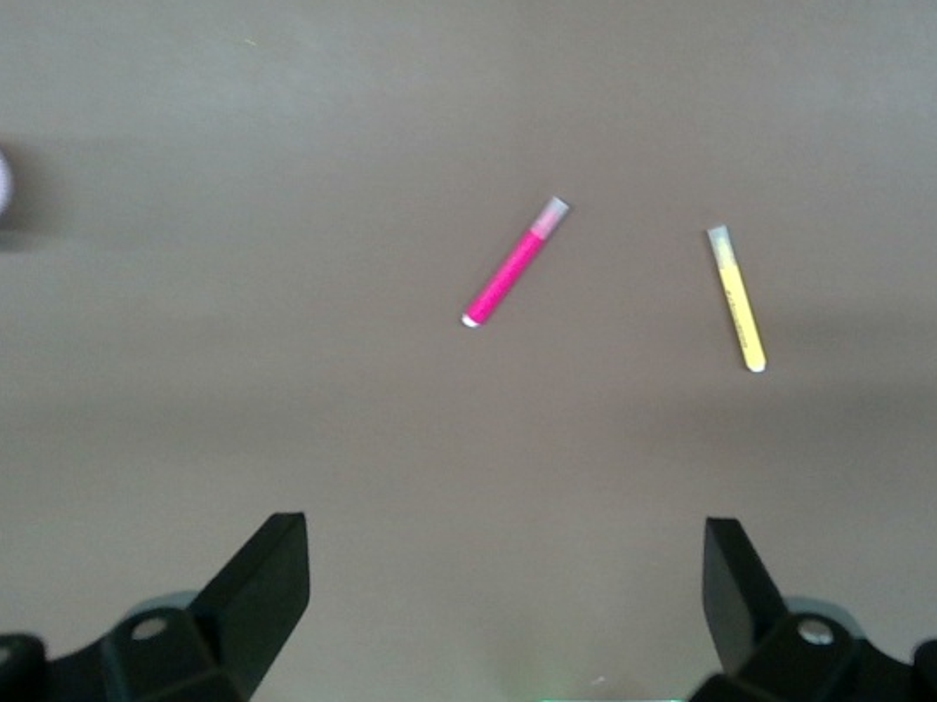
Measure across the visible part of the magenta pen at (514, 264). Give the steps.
Actual size ≈ 13.5 cm
Edge pixels: (467, 326), (562, 202)
Apparent size = √((562 - 467)² + (326 - 202)²) = 156 px
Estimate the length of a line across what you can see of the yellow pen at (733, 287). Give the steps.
Actual size ≈ 13.4 cm
Edge pixels: (716, 226), (758, 371)
Apparent size = √((758 - 716)² + (371 - 226)²) = 151 px
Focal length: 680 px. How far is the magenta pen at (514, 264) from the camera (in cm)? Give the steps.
Depth = focal length · actual size / apparent size = 680 · 13.5 / 156 = 58.8 cm
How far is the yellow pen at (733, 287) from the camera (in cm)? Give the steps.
Depth = focal length · actual size / apparent size = 680 · 13.4 / 151 = 60.3 cm
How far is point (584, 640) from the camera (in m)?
0.646
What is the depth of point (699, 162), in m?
0.562
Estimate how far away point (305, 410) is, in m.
0.602
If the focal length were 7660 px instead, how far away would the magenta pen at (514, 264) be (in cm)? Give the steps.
Depth = focal length · actual size / apparent size = 7660 · 13.5 / 156 = 662.9 cm
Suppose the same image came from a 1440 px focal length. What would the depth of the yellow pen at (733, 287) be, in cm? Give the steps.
Depth = focal length · actual size / apparent size = 1440 · 13.4 / 151 = 127.8 cm
